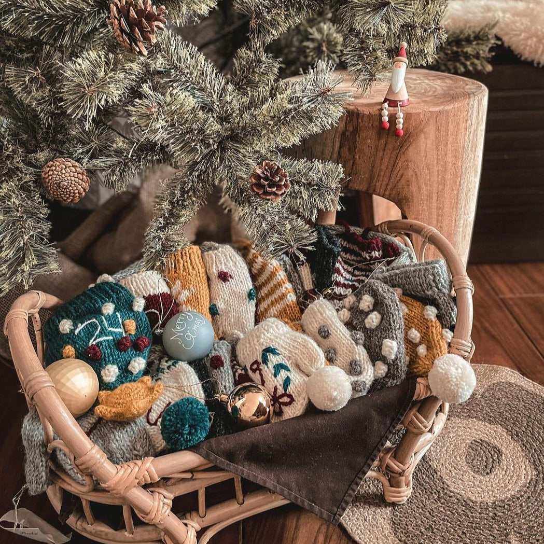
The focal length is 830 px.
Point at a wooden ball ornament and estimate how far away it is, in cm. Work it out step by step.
Position in the image: (74, 384)
Edges: (60, 359), (88, 409)
Size in pixels = sqrt((88 - 60)^2 + (409 - 359)^2) = 57 px
Physical size ≈ 6.6 cm
Distance from the camera = focal length * physical size / size in pixels = 830 * 6.6 / 57 = 96.1 cm
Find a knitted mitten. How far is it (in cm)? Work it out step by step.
Position in the image: (378, 330)
Edges: (366, 281), (394, 385)
Size in pixels = sqrt((394 - 366)^2 + (385 - 281)^2) = 108 px
Physical size ≈ 13.4 cm
Distance from the camera = focal length * physical size / size in pixels = 830 * 13.4 / 108 = 103.0 cm
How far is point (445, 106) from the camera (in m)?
1.123
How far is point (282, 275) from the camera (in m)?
1.141
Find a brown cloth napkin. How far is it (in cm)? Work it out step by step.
Position in the image: (316, 450)
Edges: (221, 468), (407, 409)
Size in pixels = sqrt((407 - 221)^2 + (468 - 409)^2) = 195 px
Physical size ≈ 22.9 cm
Distance from the camera = focal length * physical size / size in pixels = 830 * 22.9 / 195 = 97.5 cm
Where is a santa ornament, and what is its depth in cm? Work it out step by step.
Position in the image: (396, 92)
Edges: (395, 135), (403, 41)
Size in pixels = sqrt((403 - 395)^2 + (135 - 41)^2) = 94 px
Physical size ≈ 12.4 cm
Distance from the camera = focal length * physical size / size in pixels = 830 * 12.4 / 94 = 109.5 cm
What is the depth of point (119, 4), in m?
0.850
